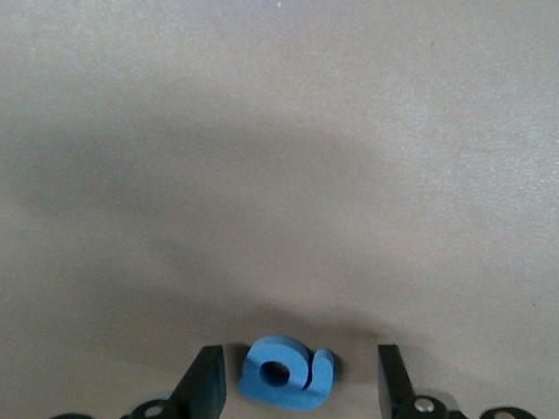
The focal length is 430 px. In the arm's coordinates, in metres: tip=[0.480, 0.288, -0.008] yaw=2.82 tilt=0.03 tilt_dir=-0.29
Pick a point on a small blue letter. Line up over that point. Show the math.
Small blue letter: pixel (286, 374)
Going straight down, the gripper lands at: (300, 362)
Error right in the picture ≈ -0.004 m
Error up in the picture ≈ -0.003 m
Picture right, in the arm's axes = (cos(yaw), sin(yaw)) = (cos(2.82), sin(2.82)) = (-0.949, 0.316)
Picture up, in the arm's axes = (-sin(yaw), cos(yaw)) = (-0.316, -0.949)
Move = error right * picture right + error up * picture up = -0.004 * (-0.949, 0.316) + (-0.003) * (-0.316, -0.949) = (0.005, 0.002) m
Target = tip + move = (0.480, 0.288) + (0.005, 0.002) = (0.485, 0.290) m
Length of the move = sqrt(0.005^2 + 0.002^2) = 0.005 m
Lined up already (within 0.02 m)? 0.005 < 0.02, so yes
